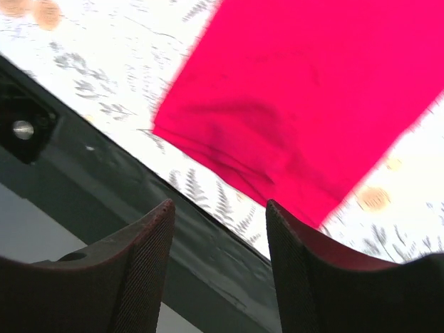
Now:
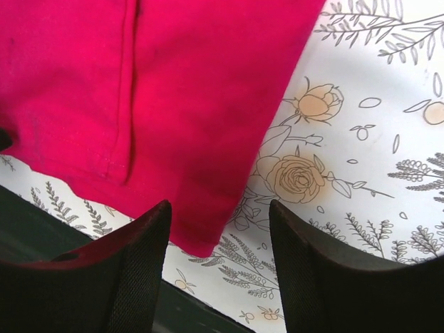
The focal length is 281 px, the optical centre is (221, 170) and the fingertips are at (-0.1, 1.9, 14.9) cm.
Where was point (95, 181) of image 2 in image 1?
[251, 177]
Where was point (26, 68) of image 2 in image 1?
[228, 94]
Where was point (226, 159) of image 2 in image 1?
[341, 181]
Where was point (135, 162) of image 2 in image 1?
[285, 171]
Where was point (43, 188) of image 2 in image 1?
[185, 173]
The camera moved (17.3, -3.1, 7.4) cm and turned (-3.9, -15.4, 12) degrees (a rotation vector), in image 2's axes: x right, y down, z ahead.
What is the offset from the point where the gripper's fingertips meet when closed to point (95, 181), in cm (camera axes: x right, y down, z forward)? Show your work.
Match in image 1: (251, 177)
Lens distortion: small
Corrected for the turn = (251, 177) rotated by (3.9, 15.4, -12) degrees = (330, 143)
Parallax in x = 330 - 95 = 235 px
Pixels from centre = 330 - 221 = 109 px
Depth = (focal length * move right - pixels from centre * move ahead) / parallax = (281 * 17.3 - 109 * 7.4) / 235 = (4861.3 - 806.6) / 235 = 4054.7 / 235 = 17.3 cm
Right of the camera = (x - centre x) * depth / focal length = (95 - 221) * 17.3 / 281 = -7.8 cm
Down from the camera = (y - centre y) * depth / focal length = (181 - 170) * 17.3 / 281 = 0.7 cm
Offset = (right, down, depth) - fingertips = (-7.8, 0.7, 17.3) - (-0.1, 1.9, 14.9) = (-7.7, -1.2, 2.4) cm
Is that point where the fingertips would close? no
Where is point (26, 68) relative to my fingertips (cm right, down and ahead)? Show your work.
Match in image 1: (228, 94)
Lens distortion: small
Corrected for the turn = (228, 94) rotated by (3.9, 15.4, -12) degrees = (287, 62)
Parallax in x = 287 - 26 = 261 px
Pixels from centre = 287 - 221 = 66 px
Depth = (focal length * move right - pixels from centre * move ahead) / parallax = (281 * 17.3 - 66 * 7.4) / 261 = (4861.3 - 488.4) / 261 = 4372.9 / 261 = 16.8 cm
Right of the camera: about -11.9 cm
Down from the camera: about -6.1 cm
Offset = (right, down, depth) - fingertips = (-11.9, -6.1, 16.8) - (-0.1, 1.9, 14.9) = (-11.8, -8.0, 1.9) cm
Is that point where the fingertips would close? no
